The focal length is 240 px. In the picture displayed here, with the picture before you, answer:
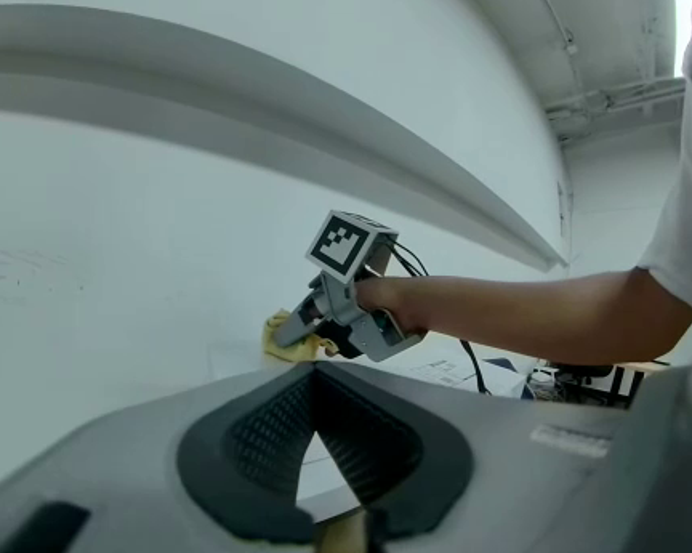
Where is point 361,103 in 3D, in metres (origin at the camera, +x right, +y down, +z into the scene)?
(0.045, -0.373, 0.451)

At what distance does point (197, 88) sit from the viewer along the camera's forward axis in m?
0.37

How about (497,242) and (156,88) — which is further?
(497,242)

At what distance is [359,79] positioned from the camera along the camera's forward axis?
1.422 feet

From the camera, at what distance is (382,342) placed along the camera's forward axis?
0.806 feet

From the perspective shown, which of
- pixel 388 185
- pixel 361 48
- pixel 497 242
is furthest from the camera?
pixel 497 242

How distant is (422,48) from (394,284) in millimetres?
808

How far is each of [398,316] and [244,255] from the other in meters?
0.36

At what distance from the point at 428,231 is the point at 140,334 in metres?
0.89

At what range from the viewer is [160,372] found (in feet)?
1.30

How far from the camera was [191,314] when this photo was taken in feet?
1.40

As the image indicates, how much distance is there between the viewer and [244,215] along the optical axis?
0.48m

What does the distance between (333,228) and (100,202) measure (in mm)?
453

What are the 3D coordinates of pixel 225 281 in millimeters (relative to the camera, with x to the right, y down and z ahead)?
(-251, 14, 465)

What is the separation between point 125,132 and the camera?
0.998 ft

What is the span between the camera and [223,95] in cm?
40.5

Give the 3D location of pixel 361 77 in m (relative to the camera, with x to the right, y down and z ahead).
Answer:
(0.049, -0.435, 0.436)

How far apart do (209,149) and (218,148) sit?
21 mm

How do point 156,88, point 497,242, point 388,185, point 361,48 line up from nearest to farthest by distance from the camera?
point 156,88 → point 361,48 → point 388,185 → point 497,242

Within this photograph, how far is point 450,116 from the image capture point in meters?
0.65

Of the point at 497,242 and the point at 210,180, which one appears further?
the point at 497,242

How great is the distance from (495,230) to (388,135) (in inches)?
37.93
